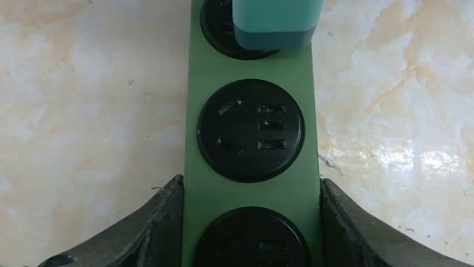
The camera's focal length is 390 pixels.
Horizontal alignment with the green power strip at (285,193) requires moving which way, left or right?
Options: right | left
right
